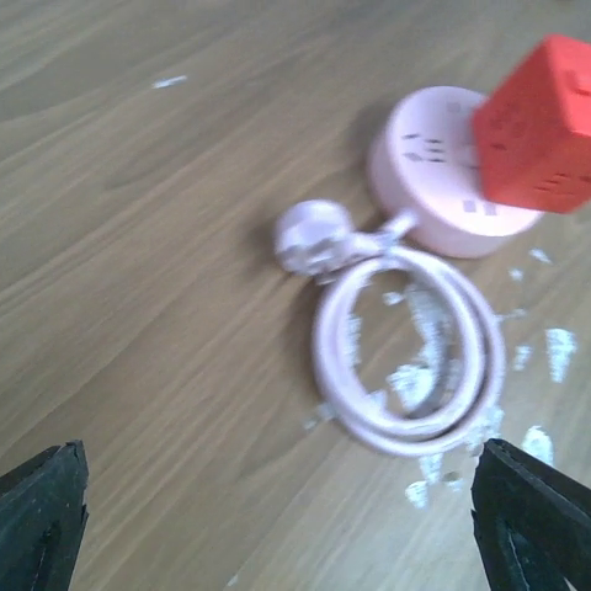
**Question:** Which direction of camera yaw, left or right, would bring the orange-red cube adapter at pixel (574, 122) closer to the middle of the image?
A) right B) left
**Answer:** A

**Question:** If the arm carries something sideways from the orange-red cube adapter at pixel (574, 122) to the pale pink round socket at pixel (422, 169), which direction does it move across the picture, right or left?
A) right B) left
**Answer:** B

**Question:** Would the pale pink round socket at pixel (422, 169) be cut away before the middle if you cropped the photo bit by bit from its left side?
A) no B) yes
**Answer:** A

